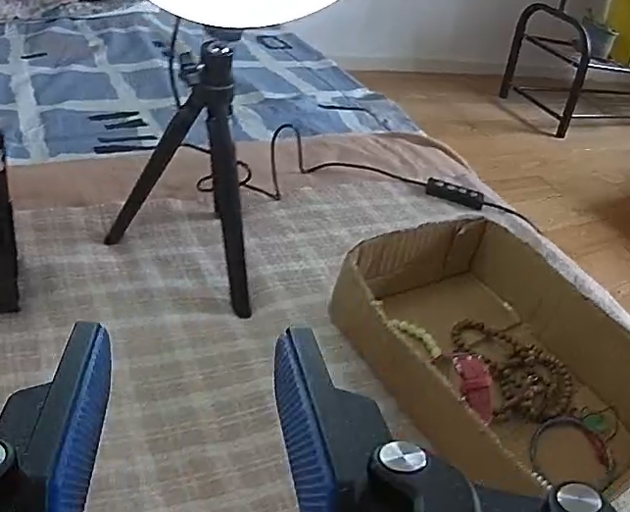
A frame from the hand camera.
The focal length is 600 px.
> Say the depth of point 453,391.
35.4 cm
> Quick one: depth of point 245,387?
40.7 cm
> What's the 3D distance point 238,127 to point 139,151?
14.6 cm
> Of point 592,126 and point 224,307, which is a longer way from the camera?
point 592,126
> Which is closest to the camera between point 515,510 and point 139,151?
point 515,510
> Quick one: depth of point 238,127?
76.2 cm
